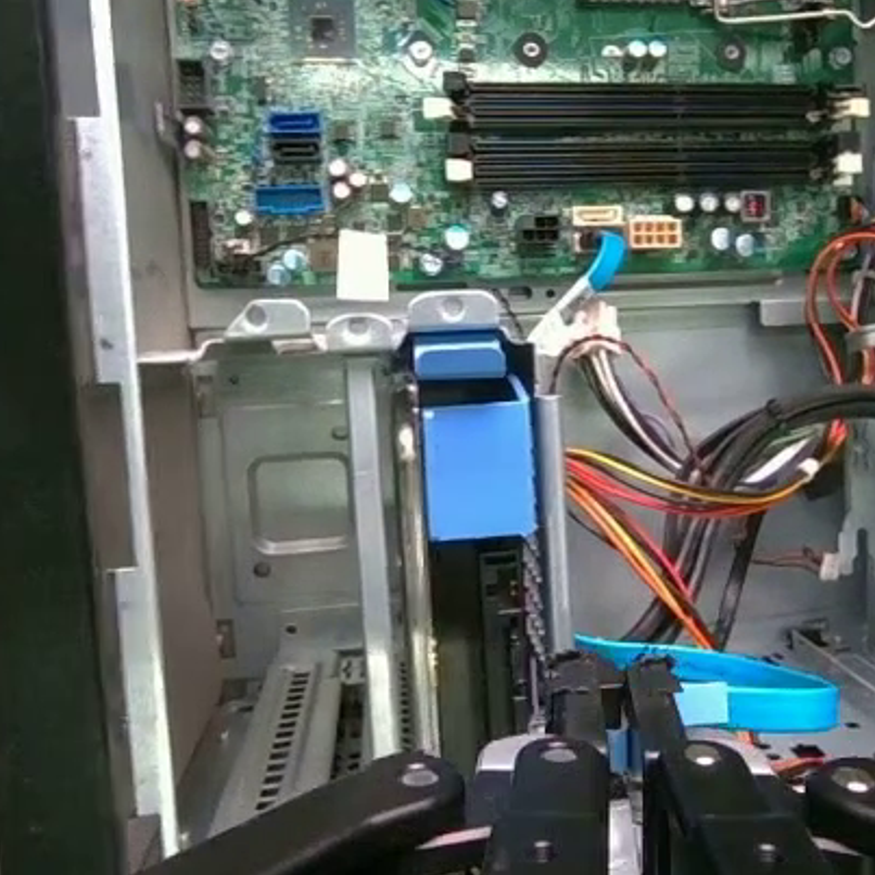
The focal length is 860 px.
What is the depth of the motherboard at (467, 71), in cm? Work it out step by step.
Physical span ≈ 24.3 cm
Endpoints: (176, 71), (852, 71)
Apparent span = 852 − 176 = 676 px
Distance from the camera = focal length × physical span ÷ apparent span = 860 × 24.3 ÷ 676 = 30.9 cm
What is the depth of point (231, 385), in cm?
30.7
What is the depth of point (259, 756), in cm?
23.6
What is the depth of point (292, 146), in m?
0.289
